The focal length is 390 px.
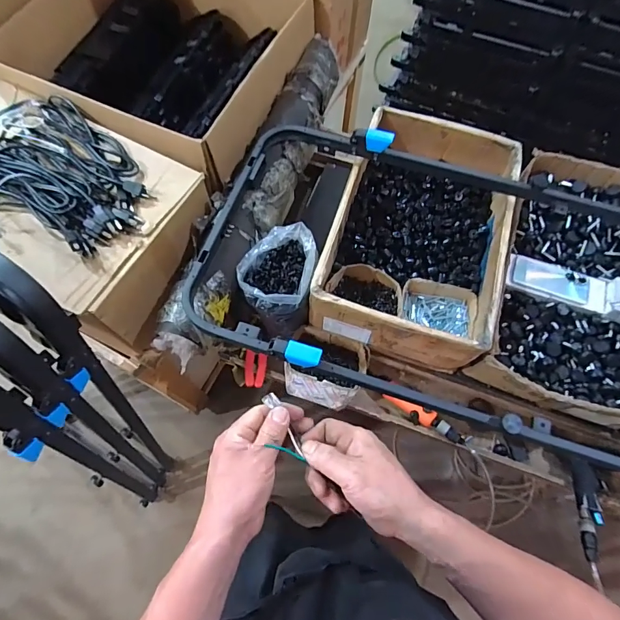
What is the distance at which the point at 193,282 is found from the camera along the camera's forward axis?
68.4 cm

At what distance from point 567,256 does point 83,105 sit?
3.699 feet

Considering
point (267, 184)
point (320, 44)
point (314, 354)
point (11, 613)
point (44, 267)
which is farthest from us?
point (11, 613)

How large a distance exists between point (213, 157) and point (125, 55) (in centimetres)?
46.4

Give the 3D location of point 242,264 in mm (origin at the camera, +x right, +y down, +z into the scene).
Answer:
(-133, -90, 768)

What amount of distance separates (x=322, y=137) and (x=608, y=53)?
2126 mm

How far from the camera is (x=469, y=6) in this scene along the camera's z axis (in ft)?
4.426

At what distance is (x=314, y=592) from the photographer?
0.398m

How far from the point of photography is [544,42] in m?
1.376

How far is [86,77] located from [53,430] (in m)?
0.786

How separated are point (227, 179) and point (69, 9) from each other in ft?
2.016

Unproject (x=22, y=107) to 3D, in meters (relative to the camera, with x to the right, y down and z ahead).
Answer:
(-0.565, -0.397, 0.767)

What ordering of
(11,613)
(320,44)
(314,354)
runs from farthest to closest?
(11,613) > (320,44) > (314,354)

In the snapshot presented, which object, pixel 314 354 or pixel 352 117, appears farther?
pixel 352 117

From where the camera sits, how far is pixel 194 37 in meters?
1.027

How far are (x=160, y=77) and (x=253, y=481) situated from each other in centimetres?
98.6

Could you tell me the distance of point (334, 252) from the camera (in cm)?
90.3

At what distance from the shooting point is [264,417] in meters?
0.441

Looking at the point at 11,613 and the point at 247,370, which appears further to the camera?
the point at 11,613

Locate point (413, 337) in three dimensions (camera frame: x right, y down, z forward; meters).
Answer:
(0.202, 0.052, 0.757)

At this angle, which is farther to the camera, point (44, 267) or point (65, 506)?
point (65, 506)

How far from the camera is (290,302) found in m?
0.750

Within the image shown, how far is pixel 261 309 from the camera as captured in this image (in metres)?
0.776
